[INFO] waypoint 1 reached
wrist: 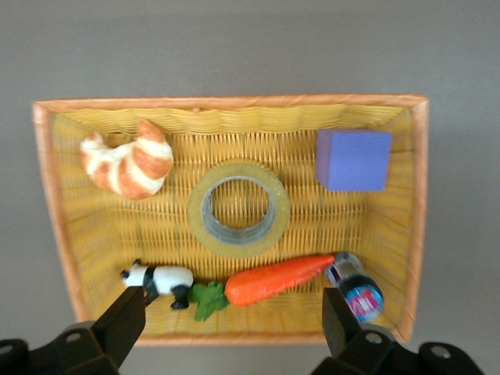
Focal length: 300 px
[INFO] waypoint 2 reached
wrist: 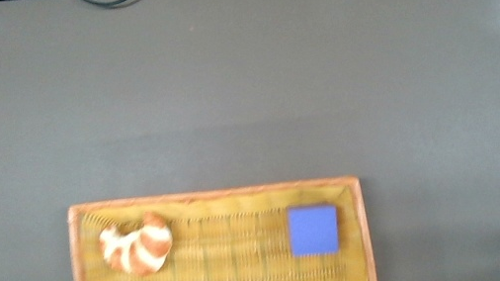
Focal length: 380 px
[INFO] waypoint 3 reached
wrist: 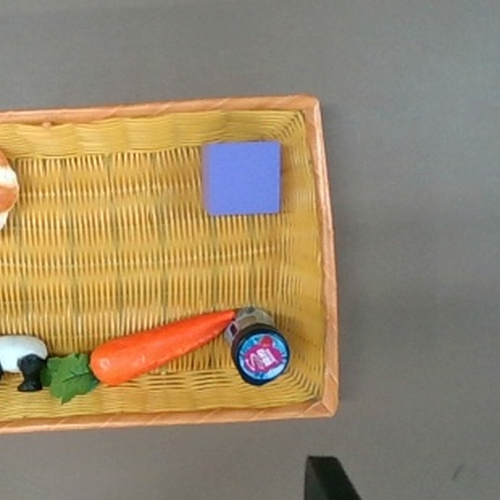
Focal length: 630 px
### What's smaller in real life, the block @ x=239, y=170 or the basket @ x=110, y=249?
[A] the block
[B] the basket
[A]

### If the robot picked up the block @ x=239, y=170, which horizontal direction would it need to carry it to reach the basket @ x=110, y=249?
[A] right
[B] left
[B]

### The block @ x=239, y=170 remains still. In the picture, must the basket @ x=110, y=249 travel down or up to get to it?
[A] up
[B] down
[A]

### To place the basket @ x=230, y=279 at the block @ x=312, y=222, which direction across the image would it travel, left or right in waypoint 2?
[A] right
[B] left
[A]

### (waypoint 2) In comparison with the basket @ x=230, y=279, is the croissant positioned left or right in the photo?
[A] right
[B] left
[B]

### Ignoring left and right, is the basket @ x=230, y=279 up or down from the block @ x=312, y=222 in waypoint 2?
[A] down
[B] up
[A]

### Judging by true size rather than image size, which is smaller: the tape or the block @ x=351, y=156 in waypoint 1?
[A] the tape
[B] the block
[B]

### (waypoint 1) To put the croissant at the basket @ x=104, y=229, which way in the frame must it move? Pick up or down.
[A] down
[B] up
[A]

